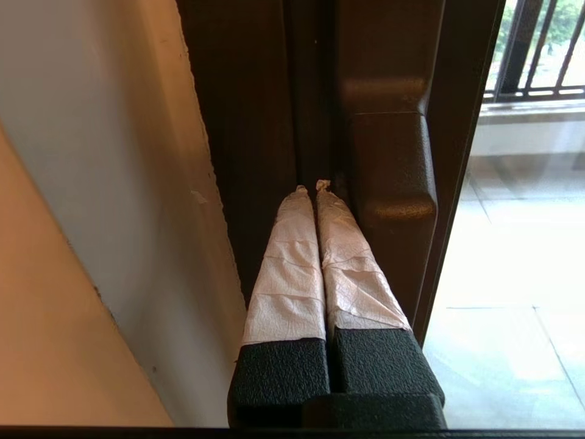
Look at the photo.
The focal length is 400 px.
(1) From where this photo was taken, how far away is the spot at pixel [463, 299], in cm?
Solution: Depth: 139.1 cm.
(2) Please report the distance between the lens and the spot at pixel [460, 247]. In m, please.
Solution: Roughly 1.565 m.
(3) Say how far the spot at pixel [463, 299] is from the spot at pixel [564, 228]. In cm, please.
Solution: About 58.1 cm, straight-line.
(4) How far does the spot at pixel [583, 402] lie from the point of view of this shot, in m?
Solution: About 1.102 m.
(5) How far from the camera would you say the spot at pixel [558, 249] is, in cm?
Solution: I'd estimate 152.3 cm.
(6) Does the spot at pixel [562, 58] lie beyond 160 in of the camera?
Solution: no
